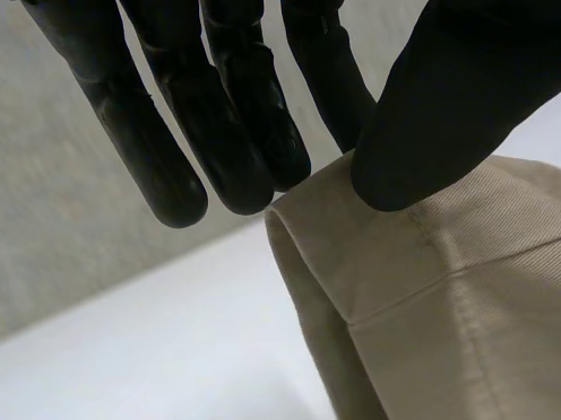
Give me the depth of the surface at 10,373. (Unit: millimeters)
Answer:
Approx. 585 millimeters.
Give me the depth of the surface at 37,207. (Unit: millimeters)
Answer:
Approx. 675 millimeters.
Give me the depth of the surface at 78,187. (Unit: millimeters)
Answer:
Approx. 688 millimeters.
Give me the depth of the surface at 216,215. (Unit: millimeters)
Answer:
Approx. 765 millimeters.
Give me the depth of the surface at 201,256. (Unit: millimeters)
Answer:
Approx. 733 millimeters.
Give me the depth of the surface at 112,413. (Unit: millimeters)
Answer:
Approx. 455 millimeters.
